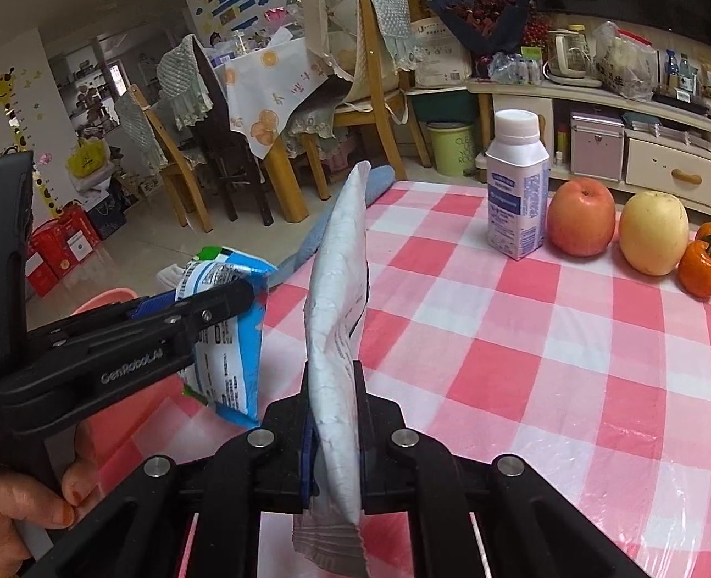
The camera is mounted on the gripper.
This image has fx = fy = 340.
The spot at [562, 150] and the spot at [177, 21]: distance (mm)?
4901 mm.
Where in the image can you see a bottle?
[517, 188]
